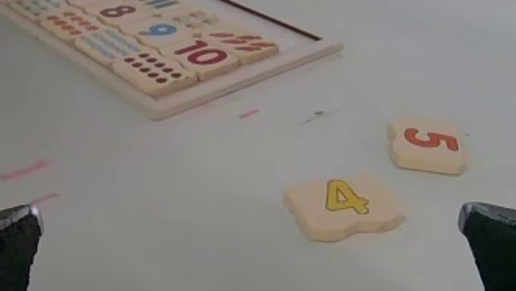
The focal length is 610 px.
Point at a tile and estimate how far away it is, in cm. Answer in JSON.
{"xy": [330, 208], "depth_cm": 21.2}
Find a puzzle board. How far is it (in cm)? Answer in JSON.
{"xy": [171, 44], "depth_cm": 31.9}
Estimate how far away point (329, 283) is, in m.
0.186
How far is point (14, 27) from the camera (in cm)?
34.0
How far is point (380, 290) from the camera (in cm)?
18.4
